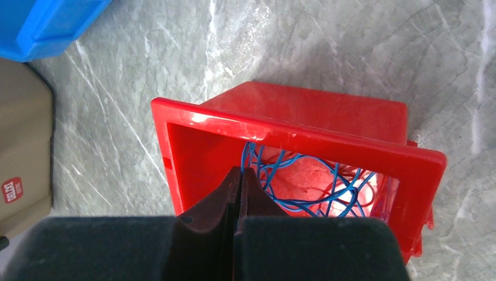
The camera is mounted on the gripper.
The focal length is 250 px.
Operator: If the robot turns its camera a little to the left, does the blue plastic bin at (42,23) move toward the middle of the view?
Robot: yes
Operator: If this photo were rotated 90 degrees clockwise, would the blue plastic bin at (42,23) end up nearer the bottom or top?
Robot: top
